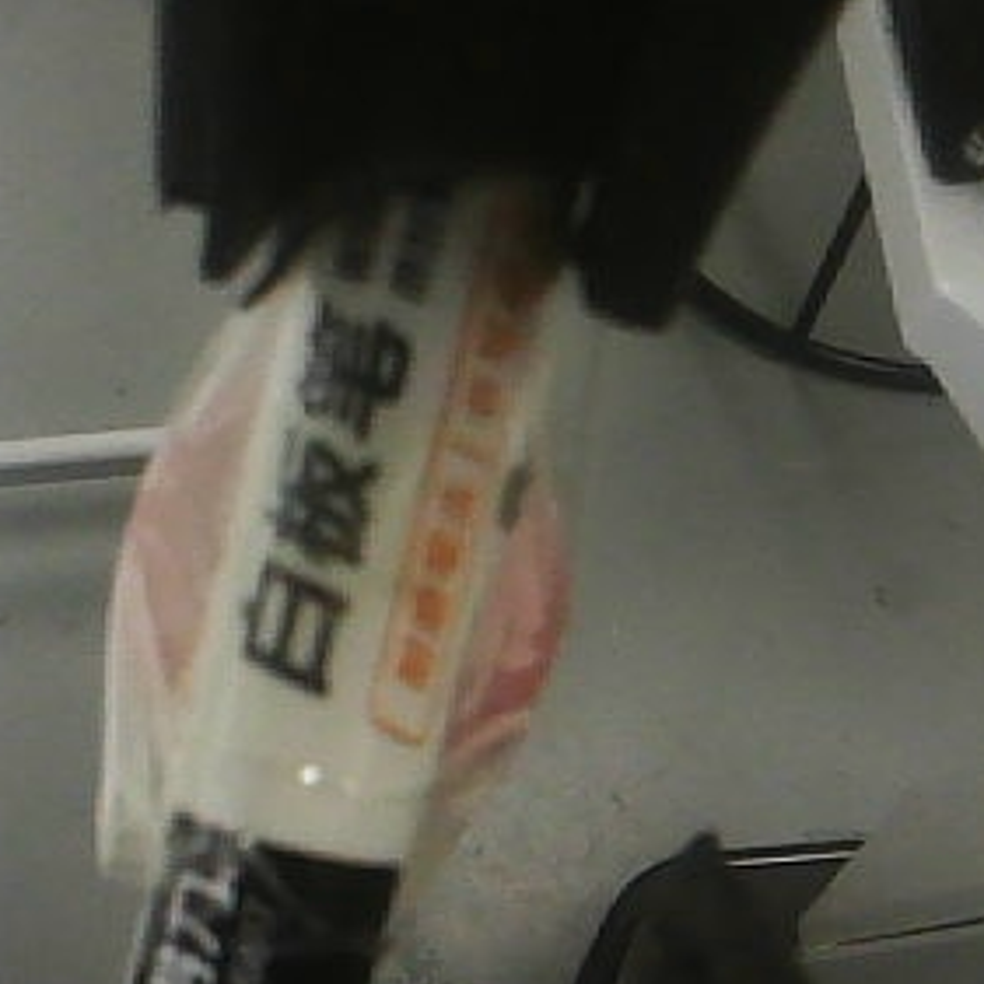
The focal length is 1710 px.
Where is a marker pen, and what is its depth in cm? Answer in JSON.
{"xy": [383, 460], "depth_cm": 10.0}
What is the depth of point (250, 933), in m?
0.101
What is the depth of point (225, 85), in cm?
9.4
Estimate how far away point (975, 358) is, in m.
0.366
